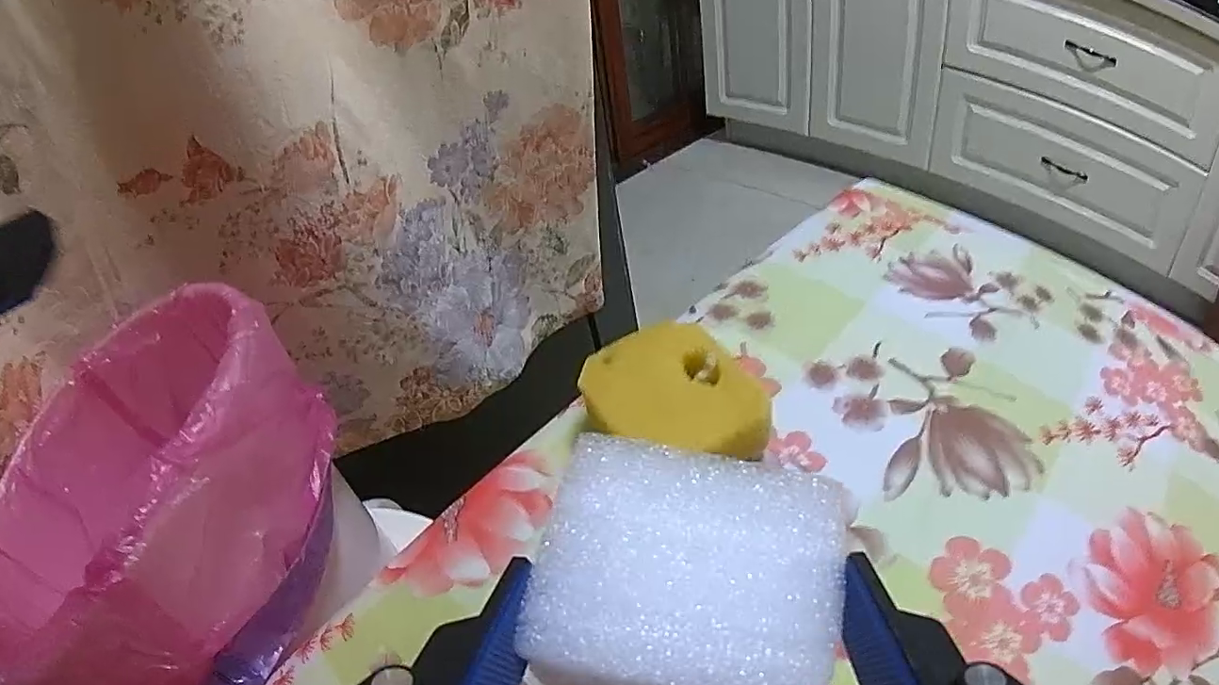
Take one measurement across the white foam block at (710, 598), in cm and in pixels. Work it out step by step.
Actual size ≈ 6.1 cm
Endpoints: (532, 566), (842, 622)
Apparent size = √((842 - 532)² + (622 - 566)²) = 315 px
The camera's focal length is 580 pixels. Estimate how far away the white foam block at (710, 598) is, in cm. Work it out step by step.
Distance from the camera = focal length · actual size / apparent size = 580 · 6.1 / 315 = 11.2 cm
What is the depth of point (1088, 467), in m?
0.201
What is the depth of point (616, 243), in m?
0.610
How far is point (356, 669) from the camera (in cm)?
17.1
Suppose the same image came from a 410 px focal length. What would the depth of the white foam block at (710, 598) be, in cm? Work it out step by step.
Distance from the camera = focal length · actual size / apparent size = 410 · 6.1 / 315 = 7.9 cm
